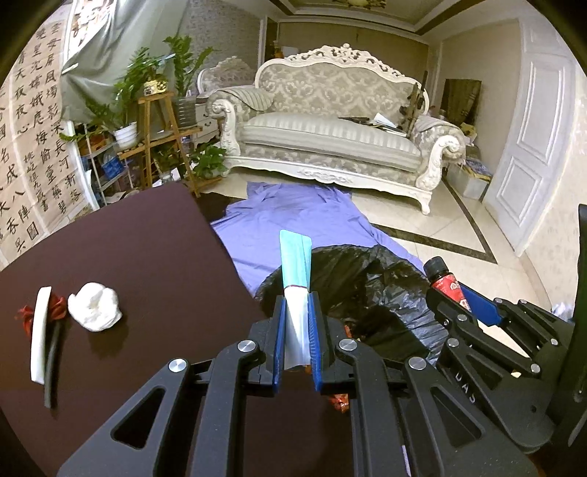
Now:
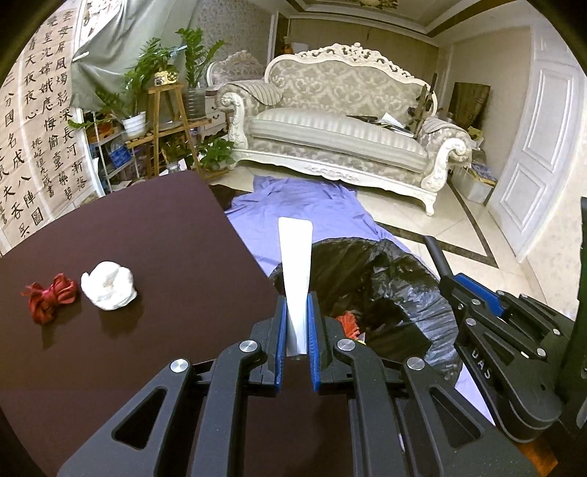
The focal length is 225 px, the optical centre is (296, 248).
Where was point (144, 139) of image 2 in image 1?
[136, 150]
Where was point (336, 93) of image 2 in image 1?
[327, 95]
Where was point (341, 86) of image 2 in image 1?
[332, 88]
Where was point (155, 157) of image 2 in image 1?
[148, 168]
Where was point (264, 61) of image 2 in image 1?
[254, 66]
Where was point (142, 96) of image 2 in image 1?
[132, 106]
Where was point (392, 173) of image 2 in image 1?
[386, 173]
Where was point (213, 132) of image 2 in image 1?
[205, 139]
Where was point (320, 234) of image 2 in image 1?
[317, 239]
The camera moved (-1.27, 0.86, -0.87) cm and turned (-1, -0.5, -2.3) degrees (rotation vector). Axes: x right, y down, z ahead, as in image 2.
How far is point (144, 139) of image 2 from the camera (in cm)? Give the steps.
Match in image 1: (136, 150)
Lens distortion: too large to triangulate
Estimated depth ~ 93.7 cm
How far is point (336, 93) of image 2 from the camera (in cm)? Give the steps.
Match in image 1: (327, 95)
Lens distortion: too large to triangulate
Estimated depth ~ 159.9 cm
